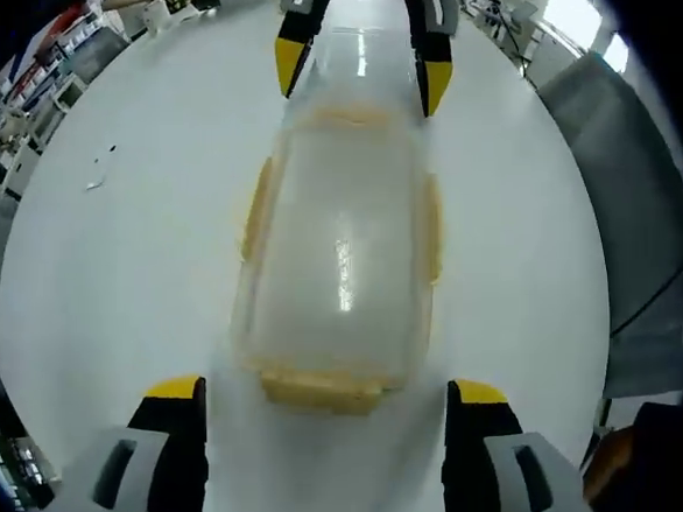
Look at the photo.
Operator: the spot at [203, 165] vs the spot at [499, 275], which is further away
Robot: the spot at [203, 165]
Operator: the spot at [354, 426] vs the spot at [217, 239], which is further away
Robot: the spot at [217, 239]
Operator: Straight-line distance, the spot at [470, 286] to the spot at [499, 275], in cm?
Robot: 2.7 cm
